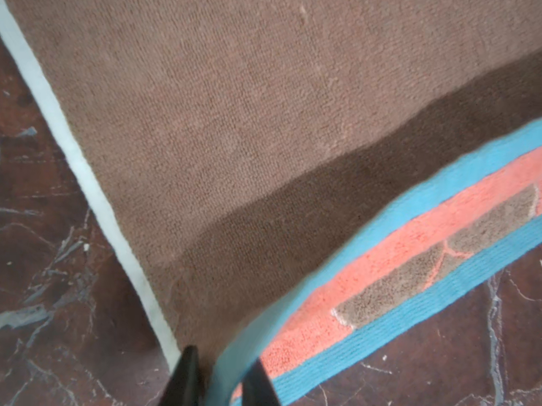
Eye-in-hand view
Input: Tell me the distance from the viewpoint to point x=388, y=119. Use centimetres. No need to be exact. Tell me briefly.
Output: Looking through the camera, point x=388, y=119 is about 13 centimetres away.
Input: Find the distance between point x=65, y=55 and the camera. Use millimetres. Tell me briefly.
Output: The z-distance from the camera to point x=65, y=55 is 91 millimetres.
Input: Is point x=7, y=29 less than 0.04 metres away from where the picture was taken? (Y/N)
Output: N
